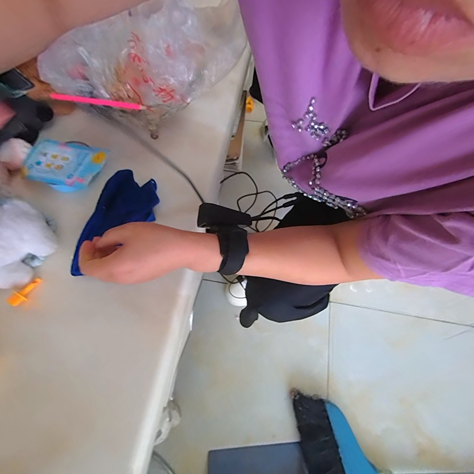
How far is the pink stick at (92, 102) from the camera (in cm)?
38.3
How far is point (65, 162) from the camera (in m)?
0.41
